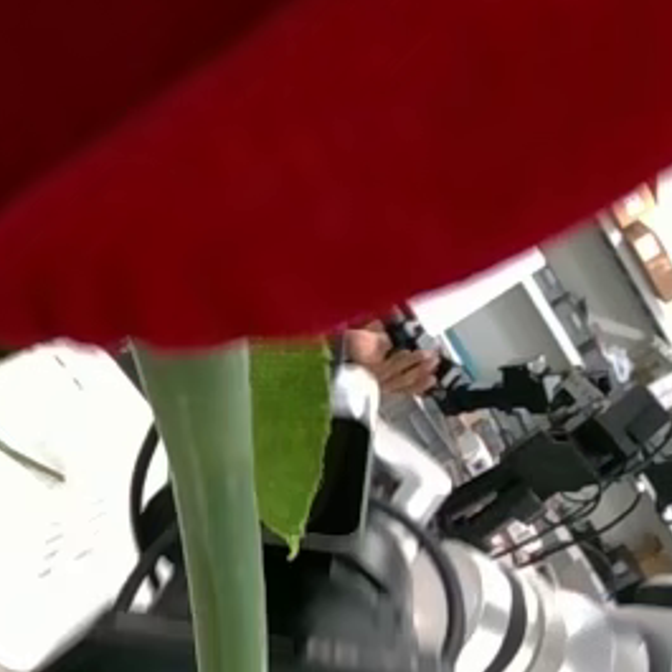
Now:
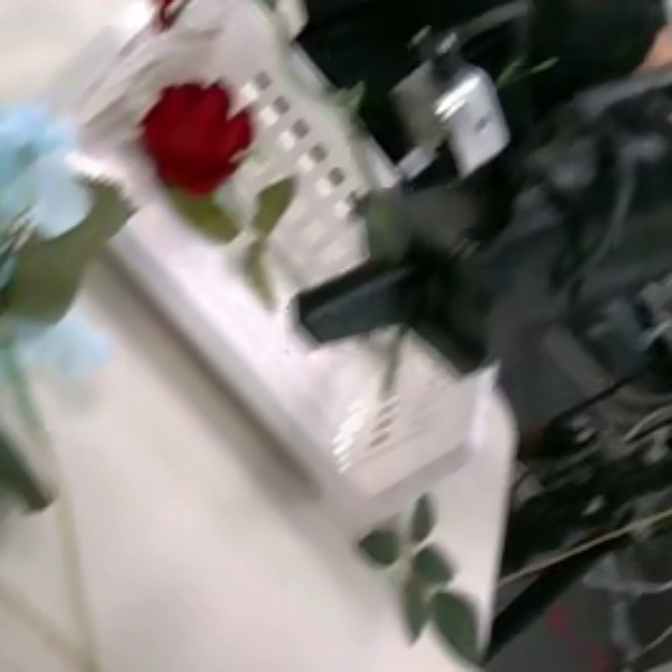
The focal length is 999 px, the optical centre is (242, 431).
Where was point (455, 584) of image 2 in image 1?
out of view
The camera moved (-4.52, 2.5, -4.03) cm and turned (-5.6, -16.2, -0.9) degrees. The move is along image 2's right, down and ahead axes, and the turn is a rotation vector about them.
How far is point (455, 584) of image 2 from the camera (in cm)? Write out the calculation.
In image 1: out of view, so can't triangulate
Depth ≈ 81.0 cm
